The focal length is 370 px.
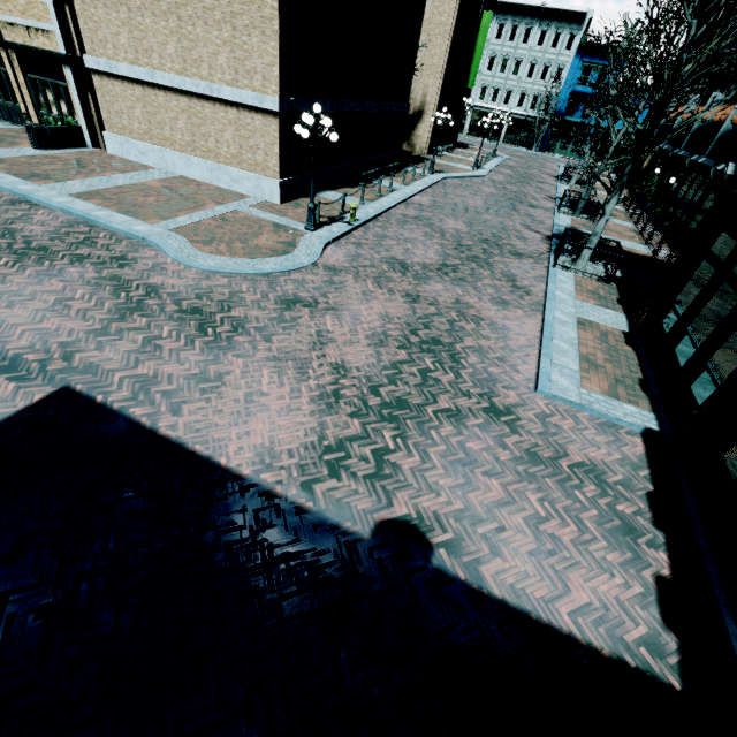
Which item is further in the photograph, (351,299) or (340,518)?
(351,299)

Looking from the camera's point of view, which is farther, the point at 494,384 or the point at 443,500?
the point at 494,384

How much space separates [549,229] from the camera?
734 inches

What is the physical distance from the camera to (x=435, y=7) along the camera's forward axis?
25.9 metres

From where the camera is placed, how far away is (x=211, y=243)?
11211mm

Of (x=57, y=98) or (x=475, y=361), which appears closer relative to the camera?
(x=475, y=361)

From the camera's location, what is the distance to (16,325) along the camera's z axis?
280 inches

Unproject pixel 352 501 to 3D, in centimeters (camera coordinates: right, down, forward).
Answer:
(-22, 190, 527)

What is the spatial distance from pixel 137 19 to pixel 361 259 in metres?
12.3

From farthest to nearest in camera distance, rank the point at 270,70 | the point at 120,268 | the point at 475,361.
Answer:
the point at 270,70, the point at 120,268, the point at 475,361

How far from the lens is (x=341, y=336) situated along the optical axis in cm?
845

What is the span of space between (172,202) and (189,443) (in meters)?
11.4

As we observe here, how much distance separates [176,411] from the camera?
6062mm

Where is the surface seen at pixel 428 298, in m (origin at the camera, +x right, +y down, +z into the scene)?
(1.74, -2.01, 10.62)

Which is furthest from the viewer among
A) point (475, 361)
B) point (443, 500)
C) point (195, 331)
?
point (475, 361)

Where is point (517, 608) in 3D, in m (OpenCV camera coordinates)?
(1.82, 2.92, 4.49)

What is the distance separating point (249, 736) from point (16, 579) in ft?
9.76

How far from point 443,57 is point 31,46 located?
24.8 metres

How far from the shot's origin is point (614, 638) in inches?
173

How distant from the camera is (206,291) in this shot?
359 inches

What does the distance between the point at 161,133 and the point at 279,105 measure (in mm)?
6187

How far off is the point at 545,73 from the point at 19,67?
170 feet

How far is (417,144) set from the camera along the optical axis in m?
30.9
